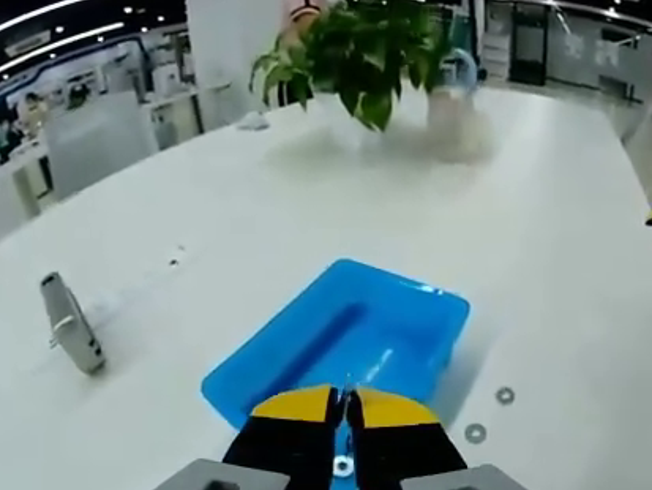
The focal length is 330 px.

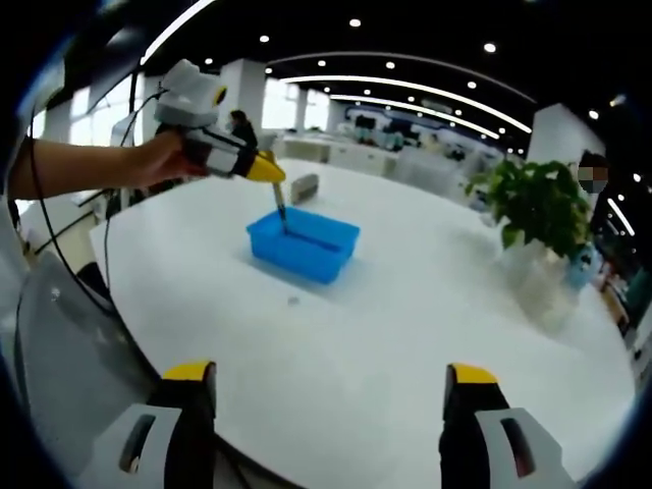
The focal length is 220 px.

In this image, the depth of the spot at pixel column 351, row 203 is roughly sixty-five centimetres.
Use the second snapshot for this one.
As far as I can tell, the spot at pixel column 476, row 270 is forty-two centimetres from the camera.
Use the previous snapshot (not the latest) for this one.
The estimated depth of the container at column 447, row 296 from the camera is twenty-four centimetres.
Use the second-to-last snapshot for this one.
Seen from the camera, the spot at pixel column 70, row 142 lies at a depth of one hundred five centimetres.
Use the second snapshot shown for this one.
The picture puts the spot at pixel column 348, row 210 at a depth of fifty-eight centimetres.
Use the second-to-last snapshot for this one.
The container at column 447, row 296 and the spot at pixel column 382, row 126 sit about forty-two centimetres from each other.
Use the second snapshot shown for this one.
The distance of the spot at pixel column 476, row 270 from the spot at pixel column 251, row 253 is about forty-nine centimetres.
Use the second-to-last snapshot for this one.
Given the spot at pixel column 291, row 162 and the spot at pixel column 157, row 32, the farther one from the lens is the spot at pixel column 157, row 32.
